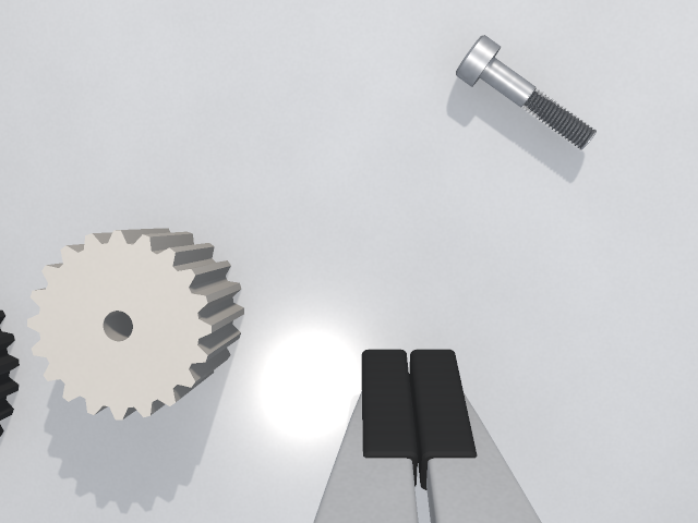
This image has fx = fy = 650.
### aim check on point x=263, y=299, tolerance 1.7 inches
yes

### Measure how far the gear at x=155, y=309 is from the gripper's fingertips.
Around 2.0 inches, I'd say.

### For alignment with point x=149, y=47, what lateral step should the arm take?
2.2 inches left or so.

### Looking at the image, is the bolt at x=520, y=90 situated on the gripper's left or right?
Easy: right.

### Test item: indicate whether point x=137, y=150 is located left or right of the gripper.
Should be left.

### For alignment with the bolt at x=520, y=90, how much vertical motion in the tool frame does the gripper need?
2.0 inches up.

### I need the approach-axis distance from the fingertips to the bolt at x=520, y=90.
That'd be 0.9 inches.

